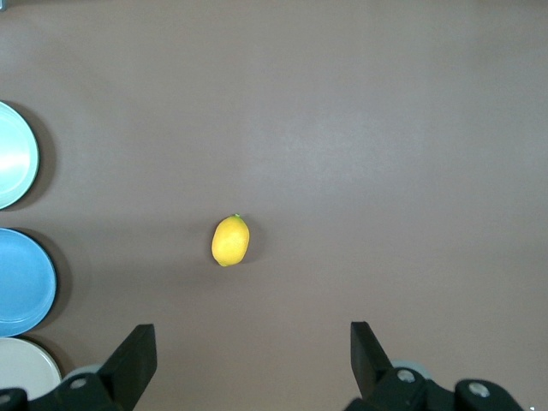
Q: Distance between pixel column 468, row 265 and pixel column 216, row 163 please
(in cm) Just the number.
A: 51.5
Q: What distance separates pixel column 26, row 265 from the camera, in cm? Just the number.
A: 59.6
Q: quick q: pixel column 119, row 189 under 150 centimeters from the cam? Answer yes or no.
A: Yes.
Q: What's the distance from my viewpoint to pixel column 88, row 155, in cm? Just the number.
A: 59.9
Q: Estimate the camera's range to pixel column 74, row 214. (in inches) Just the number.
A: 23.9
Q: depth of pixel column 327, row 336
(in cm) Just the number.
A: 63.5
